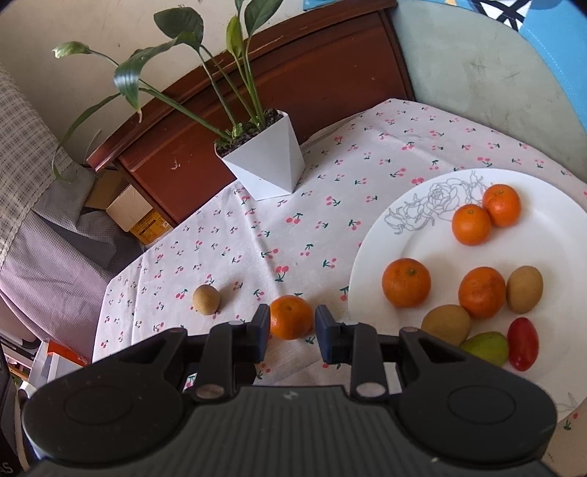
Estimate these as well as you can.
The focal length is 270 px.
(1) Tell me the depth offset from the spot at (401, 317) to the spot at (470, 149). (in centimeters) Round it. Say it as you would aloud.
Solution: Six centimetres
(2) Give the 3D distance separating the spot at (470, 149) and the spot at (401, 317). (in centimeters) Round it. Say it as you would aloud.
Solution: Twenty centimetres
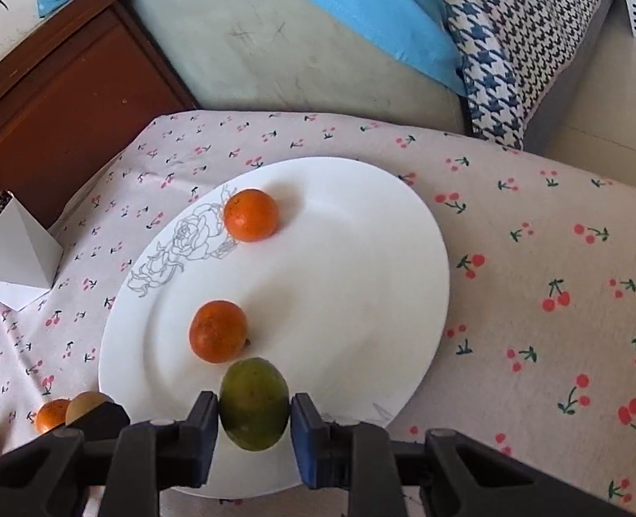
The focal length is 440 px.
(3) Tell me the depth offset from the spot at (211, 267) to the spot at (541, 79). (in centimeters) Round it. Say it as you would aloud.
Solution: Twenty-two centimetres
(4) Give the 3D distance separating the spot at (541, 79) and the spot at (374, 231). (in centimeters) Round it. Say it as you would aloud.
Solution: Forty-three centimetres
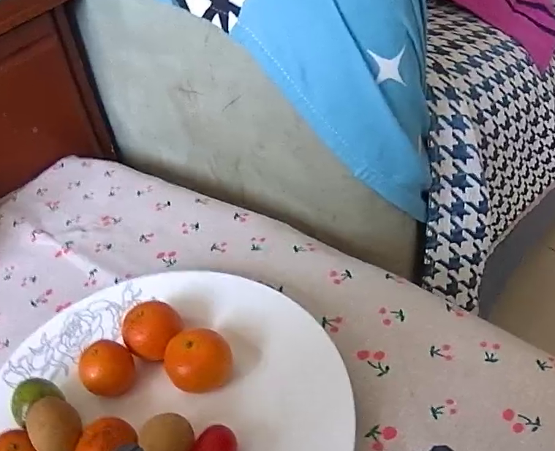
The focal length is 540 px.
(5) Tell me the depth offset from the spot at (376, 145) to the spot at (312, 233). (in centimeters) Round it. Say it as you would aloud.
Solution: Seven centimetres
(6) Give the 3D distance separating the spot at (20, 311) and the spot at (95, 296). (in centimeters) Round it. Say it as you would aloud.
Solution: Eight centimetres
